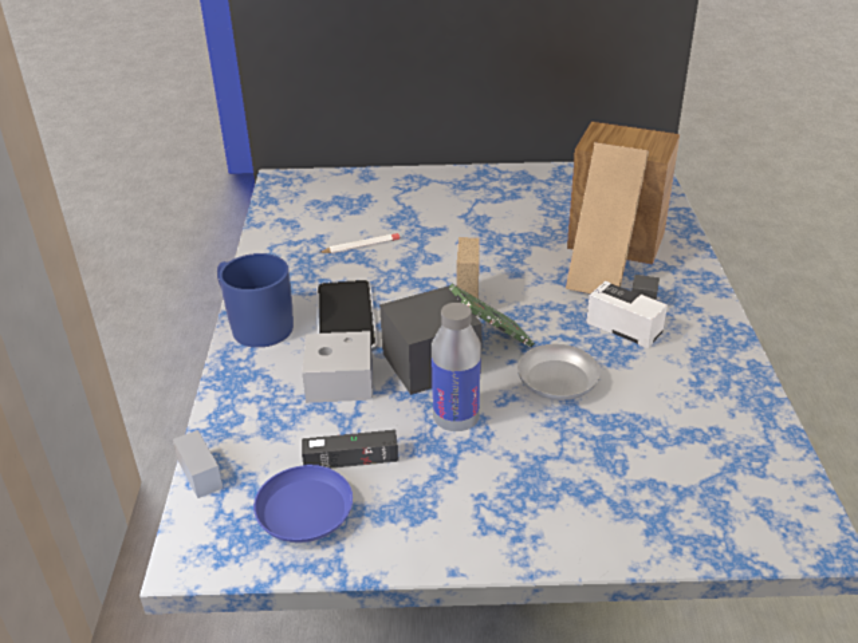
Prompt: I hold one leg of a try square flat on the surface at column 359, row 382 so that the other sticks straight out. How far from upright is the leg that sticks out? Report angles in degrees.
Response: 90

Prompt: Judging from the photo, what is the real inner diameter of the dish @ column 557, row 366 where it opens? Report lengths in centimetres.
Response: 9

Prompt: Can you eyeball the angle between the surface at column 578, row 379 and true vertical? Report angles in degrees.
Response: 90

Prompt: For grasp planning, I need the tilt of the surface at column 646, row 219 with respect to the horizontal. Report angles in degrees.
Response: 90

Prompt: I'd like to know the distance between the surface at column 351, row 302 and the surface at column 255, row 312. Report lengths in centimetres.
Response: 14

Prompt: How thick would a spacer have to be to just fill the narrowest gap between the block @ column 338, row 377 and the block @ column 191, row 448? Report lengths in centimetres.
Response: 13

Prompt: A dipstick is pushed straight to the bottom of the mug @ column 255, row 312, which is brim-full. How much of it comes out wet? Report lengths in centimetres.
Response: 8

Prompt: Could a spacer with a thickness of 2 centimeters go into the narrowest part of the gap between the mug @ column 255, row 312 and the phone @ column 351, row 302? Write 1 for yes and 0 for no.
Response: 1

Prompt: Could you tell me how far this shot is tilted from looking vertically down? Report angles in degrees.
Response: 53

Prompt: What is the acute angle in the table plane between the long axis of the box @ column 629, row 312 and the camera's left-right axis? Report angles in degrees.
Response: 39

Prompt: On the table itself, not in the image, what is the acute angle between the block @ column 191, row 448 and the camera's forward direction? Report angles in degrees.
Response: 30

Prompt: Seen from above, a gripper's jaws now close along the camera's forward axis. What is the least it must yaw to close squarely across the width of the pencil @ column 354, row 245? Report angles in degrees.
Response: 20

